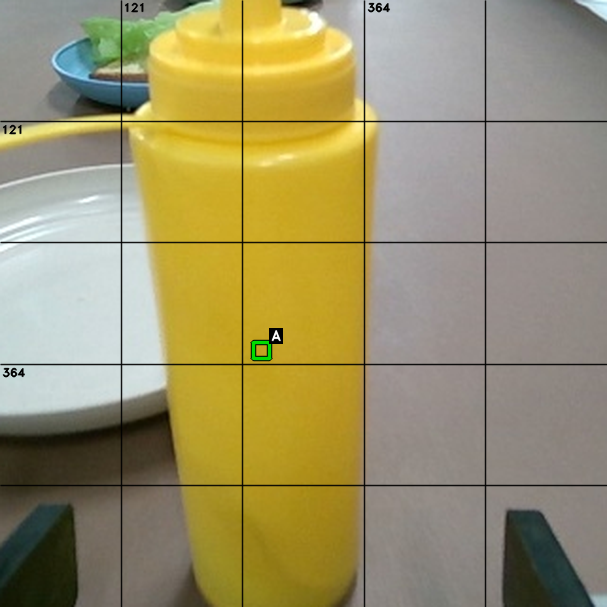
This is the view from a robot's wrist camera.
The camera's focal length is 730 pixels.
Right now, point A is 5 cm from the gripper tips.
